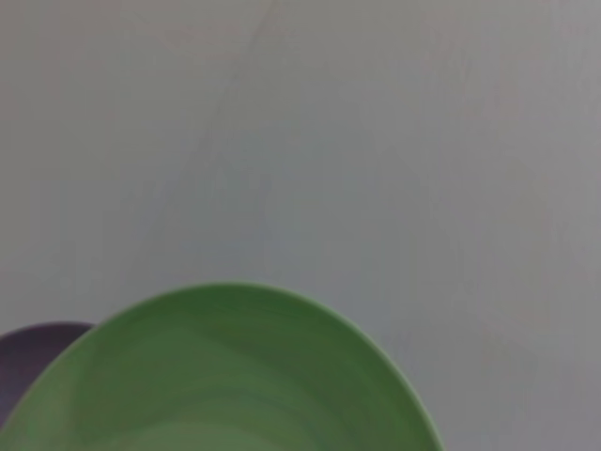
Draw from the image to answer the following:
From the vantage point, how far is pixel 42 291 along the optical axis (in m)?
0.636

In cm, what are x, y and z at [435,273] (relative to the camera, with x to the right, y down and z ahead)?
(12.5, 4.6, 55.6)

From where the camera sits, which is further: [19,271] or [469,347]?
[19,271]

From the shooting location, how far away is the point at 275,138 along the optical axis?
653 millimetres

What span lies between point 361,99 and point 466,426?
358 millimetres

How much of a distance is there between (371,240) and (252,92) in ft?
0.786

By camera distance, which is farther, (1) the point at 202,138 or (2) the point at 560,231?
(1) the point at 202,138

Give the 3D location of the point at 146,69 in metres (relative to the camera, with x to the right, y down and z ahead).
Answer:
(-0.199, -0.196, 0.713)

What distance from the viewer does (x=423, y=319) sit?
0.543 metres

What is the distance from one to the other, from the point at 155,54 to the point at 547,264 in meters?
0.518

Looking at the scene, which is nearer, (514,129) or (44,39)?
(514,129)

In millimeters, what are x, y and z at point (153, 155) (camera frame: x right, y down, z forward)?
(-182, -85, 677)

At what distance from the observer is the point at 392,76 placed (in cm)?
64.5

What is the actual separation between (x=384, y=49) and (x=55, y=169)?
16.20 inches

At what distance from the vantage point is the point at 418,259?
565 mm

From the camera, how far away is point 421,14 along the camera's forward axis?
2.173 ft

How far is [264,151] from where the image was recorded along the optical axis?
65.1cm

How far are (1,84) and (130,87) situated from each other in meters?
0.158

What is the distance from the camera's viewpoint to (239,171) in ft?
2.129

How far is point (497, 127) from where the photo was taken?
59.4 centimetres

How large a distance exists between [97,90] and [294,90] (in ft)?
0.807
